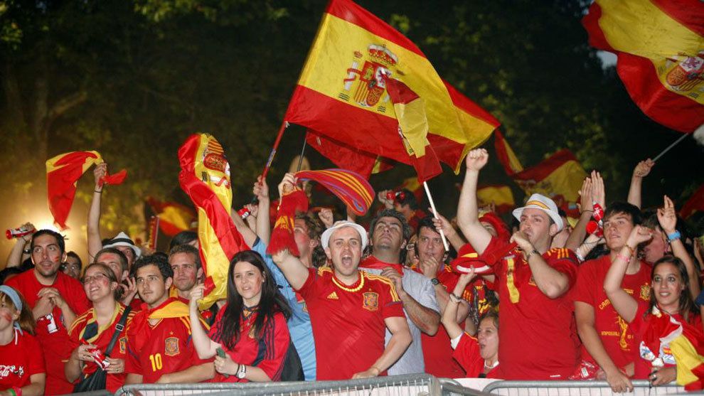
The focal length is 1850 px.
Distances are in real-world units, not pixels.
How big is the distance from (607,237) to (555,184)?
11.6 meters

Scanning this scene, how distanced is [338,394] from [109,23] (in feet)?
87.7

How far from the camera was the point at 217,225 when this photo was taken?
15.4 m

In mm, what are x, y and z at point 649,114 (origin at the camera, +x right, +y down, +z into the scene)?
(2926, -825, 18172)

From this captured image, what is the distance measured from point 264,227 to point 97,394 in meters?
3.25

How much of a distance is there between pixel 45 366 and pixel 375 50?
414 cm

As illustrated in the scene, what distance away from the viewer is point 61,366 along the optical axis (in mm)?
16656

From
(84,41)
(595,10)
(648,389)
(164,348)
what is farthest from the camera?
(84,41)

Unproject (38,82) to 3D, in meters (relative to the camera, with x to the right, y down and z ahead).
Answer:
(-6.48, -2.38, 38.22)

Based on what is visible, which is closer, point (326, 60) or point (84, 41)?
point (326, 60)

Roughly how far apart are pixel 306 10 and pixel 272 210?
17577 millimetres

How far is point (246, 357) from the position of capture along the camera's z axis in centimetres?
1311

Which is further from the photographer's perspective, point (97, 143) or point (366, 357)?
point (97, 143)

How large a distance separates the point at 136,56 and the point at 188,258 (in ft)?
74.0

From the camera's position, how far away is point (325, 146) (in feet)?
62.2

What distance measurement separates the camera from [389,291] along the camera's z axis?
1365 centimetres

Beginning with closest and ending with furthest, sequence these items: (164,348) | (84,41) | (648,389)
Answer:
(648,389) < (164,348) < (84,41)

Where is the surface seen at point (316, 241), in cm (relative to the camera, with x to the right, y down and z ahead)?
(-33, 40, 1712)

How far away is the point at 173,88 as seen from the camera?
38.3 metres

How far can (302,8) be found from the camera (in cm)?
4131

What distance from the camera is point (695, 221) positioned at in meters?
33.2

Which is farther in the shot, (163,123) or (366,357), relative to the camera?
(163,123)

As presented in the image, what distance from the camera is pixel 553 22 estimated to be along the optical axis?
1654 inches
